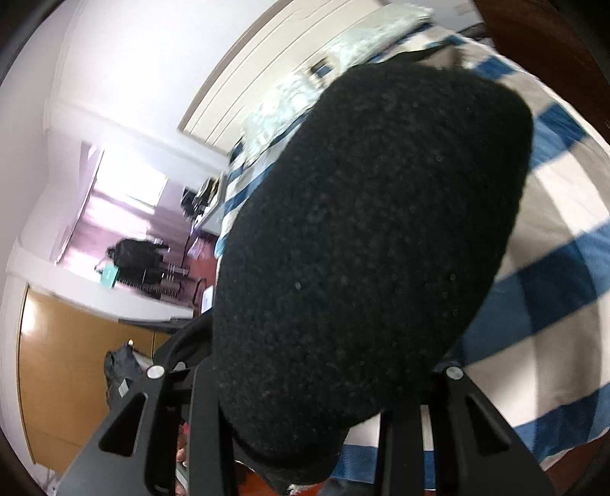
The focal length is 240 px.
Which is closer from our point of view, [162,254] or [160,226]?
[162,254]

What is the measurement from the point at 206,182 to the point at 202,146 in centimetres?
37.4

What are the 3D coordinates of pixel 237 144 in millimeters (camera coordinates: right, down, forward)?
(-552, -885, 1683)

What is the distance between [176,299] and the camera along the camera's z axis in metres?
2.570

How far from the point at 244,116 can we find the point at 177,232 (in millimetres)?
3027

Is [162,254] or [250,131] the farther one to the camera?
[162,254]

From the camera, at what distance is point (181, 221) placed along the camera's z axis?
12.627 ft

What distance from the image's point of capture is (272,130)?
130.5 centimetres

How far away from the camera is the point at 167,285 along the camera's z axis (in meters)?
2.510

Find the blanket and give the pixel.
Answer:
[553,343]

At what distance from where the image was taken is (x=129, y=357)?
40.47 inches

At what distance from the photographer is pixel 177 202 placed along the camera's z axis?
3.629 metres

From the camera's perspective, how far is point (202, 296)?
8.535ft

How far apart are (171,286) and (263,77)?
2.501 metres

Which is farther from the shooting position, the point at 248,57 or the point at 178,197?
the point at 178,197

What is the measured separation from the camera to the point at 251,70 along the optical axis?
1.175m

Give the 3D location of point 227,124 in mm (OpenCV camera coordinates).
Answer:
(-612, -1008, 1535)

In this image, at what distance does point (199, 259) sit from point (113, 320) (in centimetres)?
172.5
